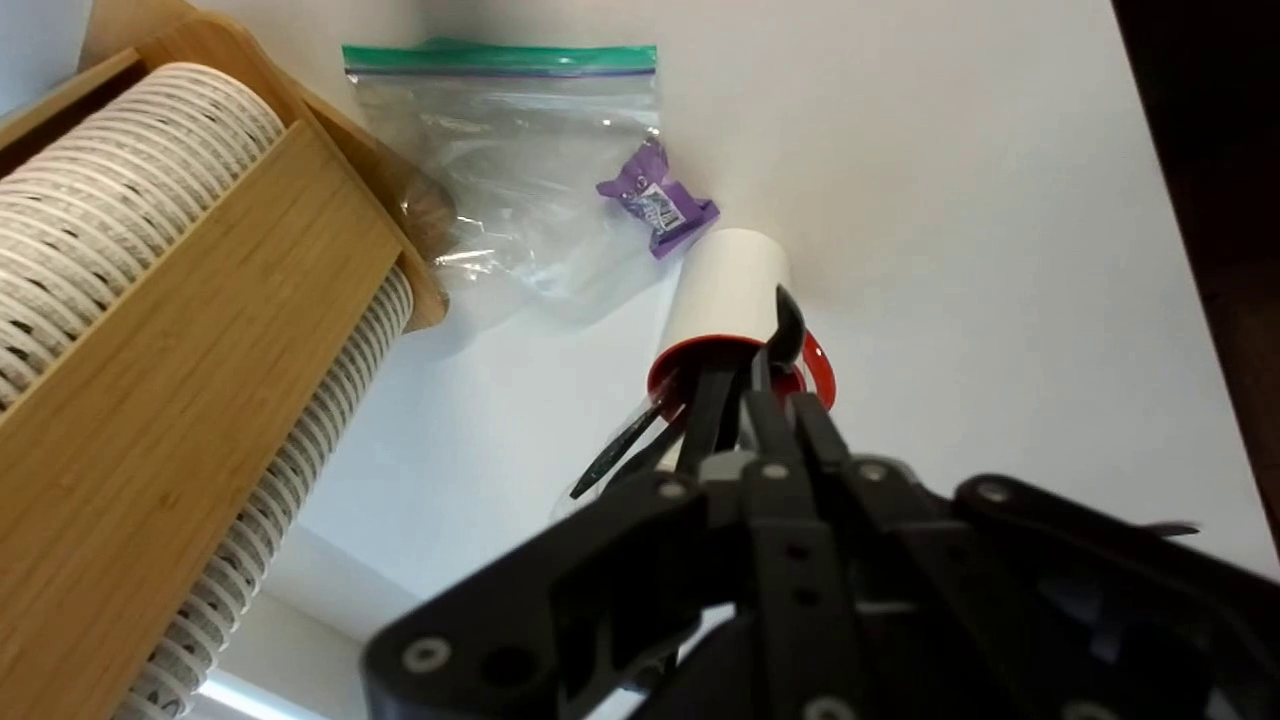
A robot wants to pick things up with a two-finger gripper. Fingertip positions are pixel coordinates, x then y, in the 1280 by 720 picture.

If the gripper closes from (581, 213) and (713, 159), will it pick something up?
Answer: Yes

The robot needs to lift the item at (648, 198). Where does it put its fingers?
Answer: [[605, 214], [706, 167]]

